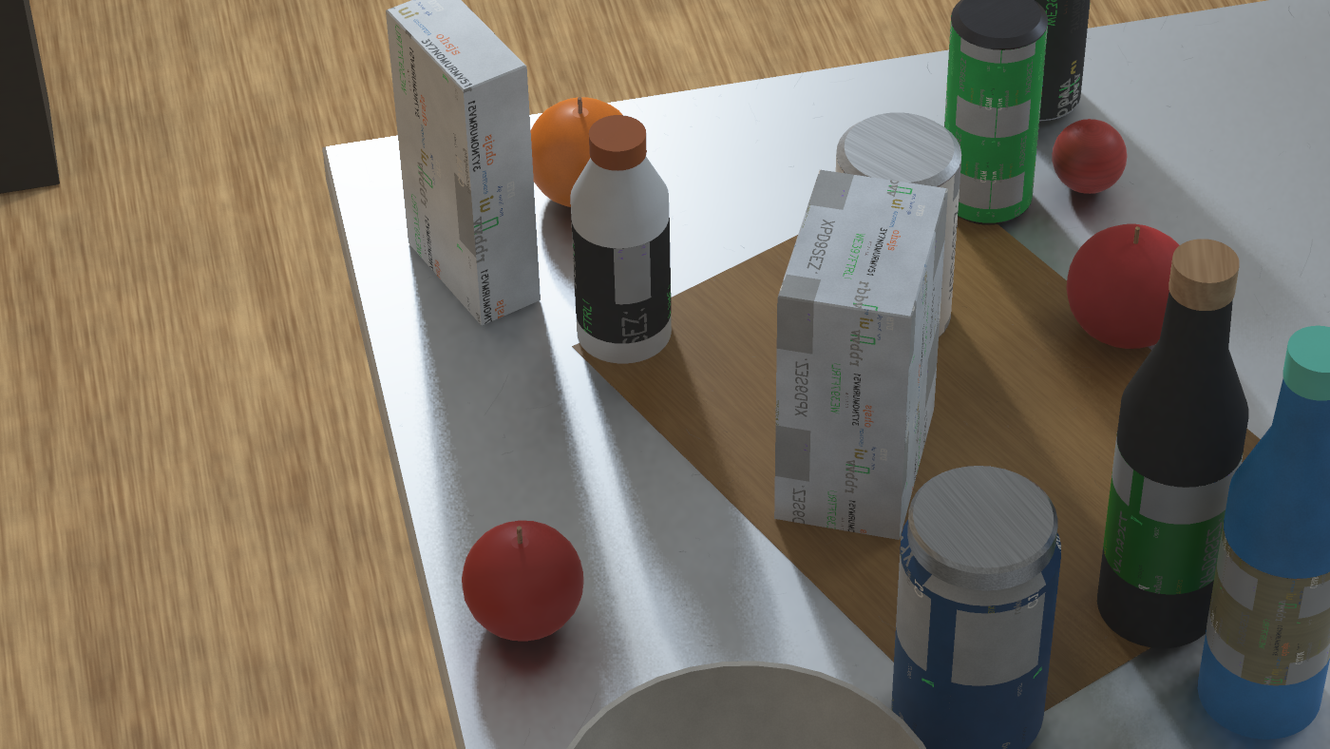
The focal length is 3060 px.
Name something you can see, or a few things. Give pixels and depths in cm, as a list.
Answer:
- bottle (621, 246): 161.4 cm

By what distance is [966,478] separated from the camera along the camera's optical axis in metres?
1.410

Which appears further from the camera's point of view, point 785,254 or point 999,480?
point 785,254

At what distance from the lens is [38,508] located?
8.762 feet

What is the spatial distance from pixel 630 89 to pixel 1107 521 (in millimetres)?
1638

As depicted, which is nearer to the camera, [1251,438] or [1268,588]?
[1268,588]

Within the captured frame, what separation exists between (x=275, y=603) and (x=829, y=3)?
966 millimetres

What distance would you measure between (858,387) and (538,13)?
1.723m

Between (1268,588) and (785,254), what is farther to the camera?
(785,254)

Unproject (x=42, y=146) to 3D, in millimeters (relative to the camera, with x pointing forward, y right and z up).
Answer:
(2945, -600, 219)

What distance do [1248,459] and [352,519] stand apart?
137.2cm

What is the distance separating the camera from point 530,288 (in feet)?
5.579

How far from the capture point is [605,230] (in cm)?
160.8

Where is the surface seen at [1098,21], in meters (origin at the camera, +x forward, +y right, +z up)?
(3.148, 0.446, 0.363)

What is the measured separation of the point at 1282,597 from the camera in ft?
4.617

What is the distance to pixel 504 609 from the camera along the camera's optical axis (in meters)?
1.496

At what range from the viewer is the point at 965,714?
1.433m

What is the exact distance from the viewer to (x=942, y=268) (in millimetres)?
1572
